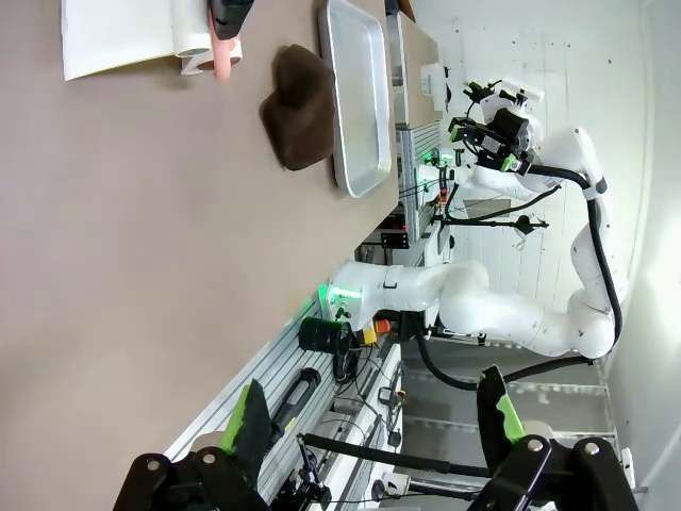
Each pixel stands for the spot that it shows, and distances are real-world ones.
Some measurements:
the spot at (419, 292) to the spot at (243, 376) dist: 45.6 cm
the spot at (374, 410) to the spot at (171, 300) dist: 87.3 cm
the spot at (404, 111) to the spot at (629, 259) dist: 290.2 cm
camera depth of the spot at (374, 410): 106.9 cm
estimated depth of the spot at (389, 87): 85.7 cm
